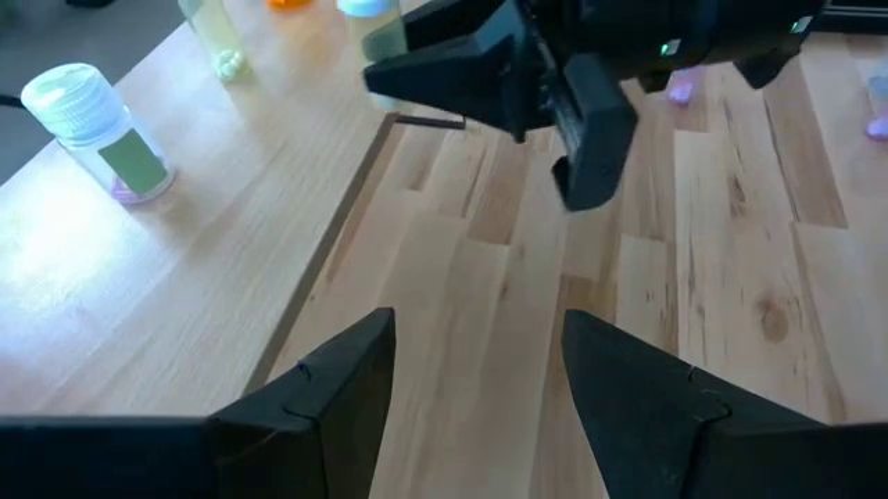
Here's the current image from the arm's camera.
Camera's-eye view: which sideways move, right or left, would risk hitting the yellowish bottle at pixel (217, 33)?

left

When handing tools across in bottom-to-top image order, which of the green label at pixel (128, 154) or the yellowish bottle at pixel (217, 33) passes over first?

the green label

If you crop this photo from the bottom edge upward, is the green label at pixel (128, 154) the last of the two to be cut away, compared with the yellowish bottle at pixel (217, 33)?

no

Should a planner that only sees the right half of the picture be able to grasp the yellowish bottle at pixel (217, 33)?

no

